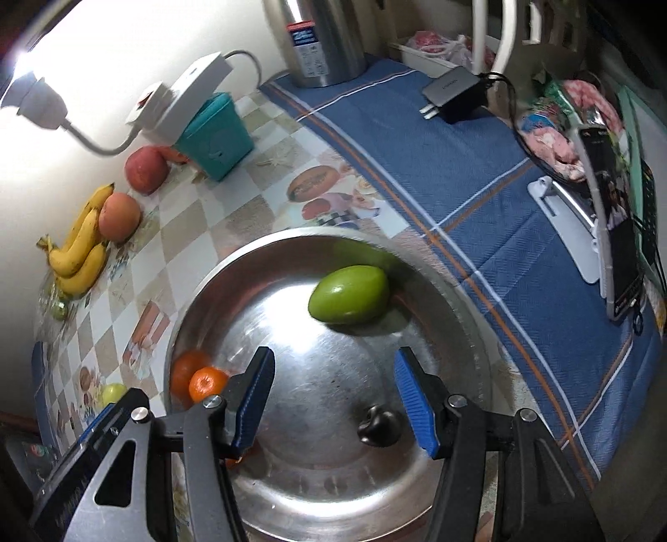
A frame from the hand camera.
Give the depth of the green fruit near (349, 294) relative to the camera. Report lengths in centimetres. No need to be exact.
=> About 16 cm
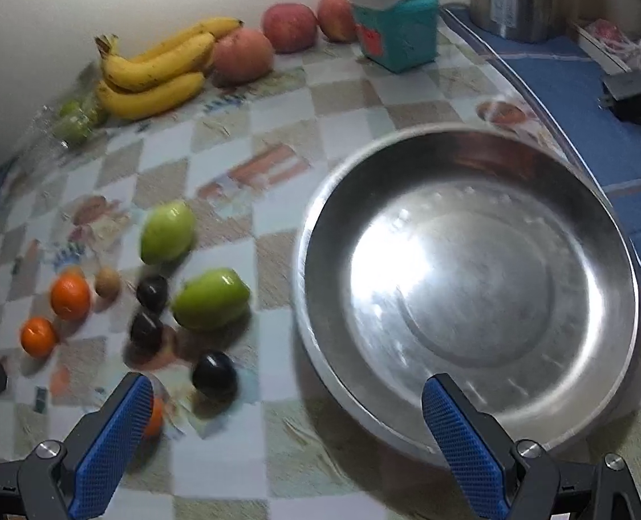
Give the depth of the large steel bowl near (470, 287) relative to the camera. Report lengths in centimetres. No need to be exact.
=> About 22 cm
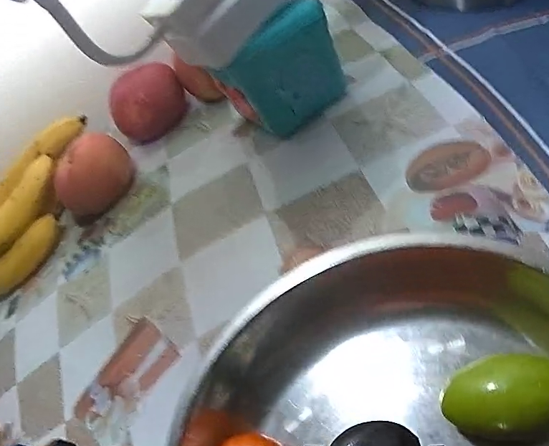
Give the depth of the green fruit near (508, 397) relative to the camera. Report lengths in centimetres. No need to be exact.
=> About 14 cm
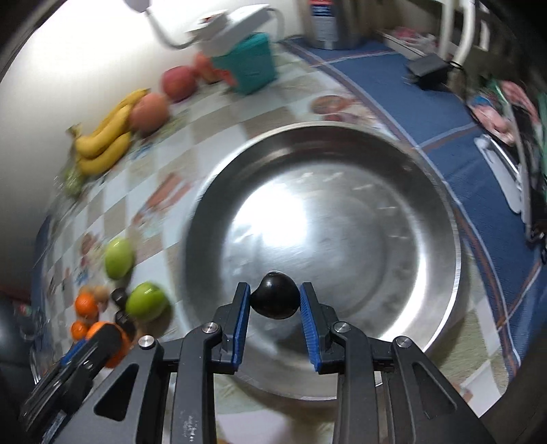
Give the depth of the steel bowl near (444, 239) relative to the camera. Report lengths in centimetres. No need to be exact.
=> About 13 cm
